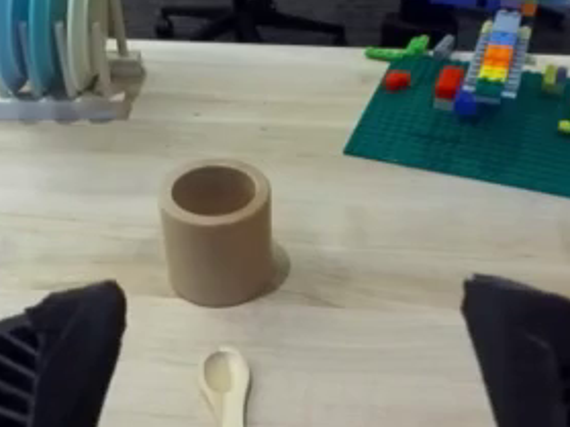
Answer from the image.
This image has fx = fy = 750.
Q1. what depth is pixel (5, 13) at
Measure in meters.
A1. It's roughly 0.495 meters from the lens.

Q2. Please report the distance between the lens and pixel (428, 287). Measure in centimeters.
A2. Its depth is about 41.2 centimeters.

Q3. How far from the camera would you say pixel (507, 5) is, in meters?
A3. Somewhere near 0.510 meters.

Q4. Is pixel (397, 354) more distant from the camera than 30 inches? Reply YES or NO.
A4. NO

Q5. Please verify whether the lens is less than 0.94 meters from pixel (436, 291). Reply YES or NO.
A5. YES

